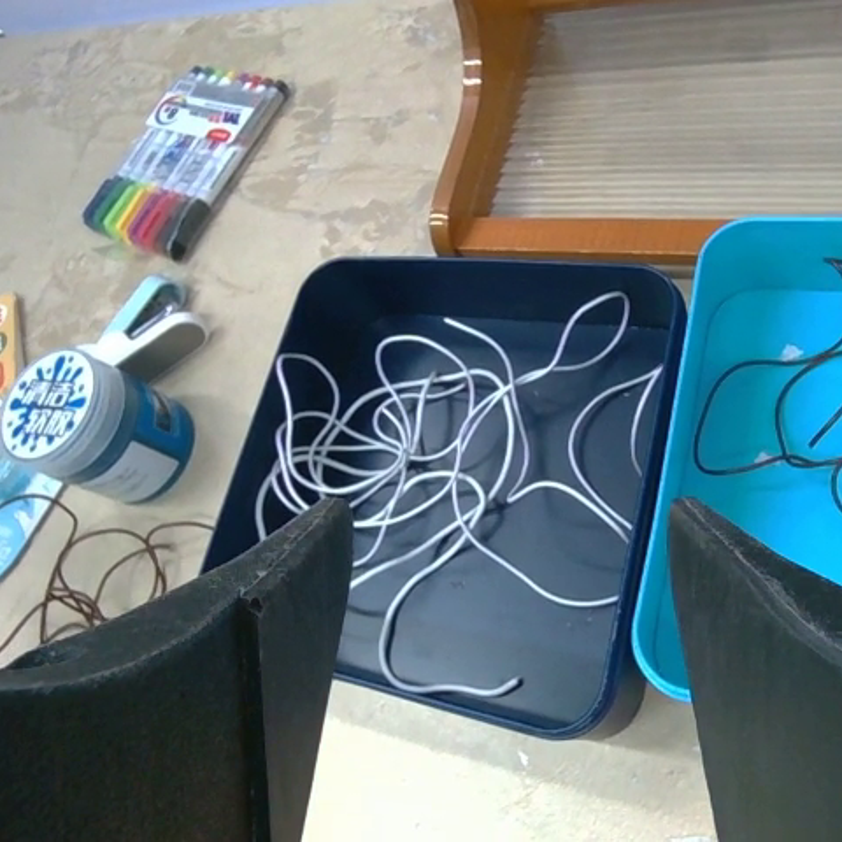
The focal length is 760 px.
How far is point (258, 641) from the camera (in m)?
0.094
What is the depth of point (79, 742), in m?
0.056
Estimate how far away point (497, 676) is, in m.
0.322
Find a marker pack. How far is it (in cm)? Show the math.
Position in the image: (153, 206)
Edge pixels: (128, 242), (240, 75)
Size in the image = √((240 - 128)² + (242 - 75)²) = 201 px
Real size ≈ 14.1 cm
Depth = focal length · real size / size in the image = 760 · 14.1 / 201 = 53.3 cm
